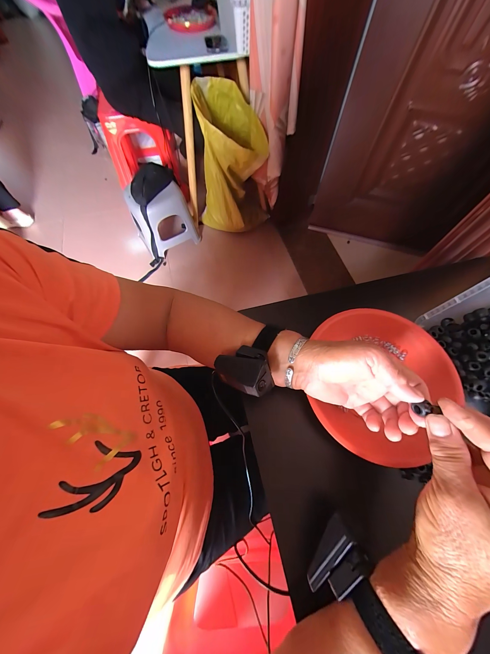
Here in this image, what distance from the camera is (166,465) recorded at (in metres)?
0.244

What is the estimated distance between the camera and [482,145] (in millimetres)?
859

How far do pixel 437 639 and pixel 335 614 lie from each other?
0.239ft

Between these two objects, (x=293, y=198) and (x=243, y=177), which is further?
(x=293, y=198)

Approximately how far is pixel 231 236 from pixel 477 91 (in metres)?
1.129

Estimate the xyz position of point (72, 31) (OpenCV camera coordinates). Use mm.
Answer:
(-691, -1181, 912)

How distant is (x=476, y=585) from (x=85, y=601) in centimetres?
25.1

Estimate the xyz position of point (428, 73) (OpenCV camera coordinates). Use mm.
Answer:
(589, -816, 732)

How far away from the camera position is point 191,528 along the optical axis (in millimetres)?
314

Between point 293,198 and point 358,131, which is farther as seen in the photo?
point 293,198

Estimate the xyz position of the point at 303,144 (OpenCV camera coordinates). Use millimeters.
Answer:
(261, -813, 1014)

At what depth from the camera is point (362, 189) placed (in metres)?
1.173

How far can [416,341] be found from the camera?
32.2 cm

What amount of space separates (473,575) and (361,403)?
0.135 metres

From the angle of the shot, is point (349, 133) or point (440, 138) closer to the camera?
point (440, 138)

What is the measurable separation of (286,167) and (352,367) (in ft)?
3.978

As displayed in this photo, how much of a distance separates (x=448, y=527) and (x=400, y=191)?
4.574 ft

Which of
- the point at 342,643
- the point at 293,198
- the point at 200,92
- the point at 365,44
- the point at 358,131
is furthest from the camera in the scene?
the point at 293,198

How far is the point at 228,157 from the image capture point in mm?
917

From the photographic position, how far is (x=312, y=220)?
1.397 meters

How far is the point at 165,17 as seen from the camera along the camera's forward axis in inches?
35.68

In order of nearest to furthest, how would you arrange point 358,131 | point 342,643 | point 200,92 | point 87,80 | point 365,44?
point 342,643, point 365,44, point 200,92, point 358,131, point 87,80

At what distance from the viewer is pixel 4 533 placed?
0.135 metres
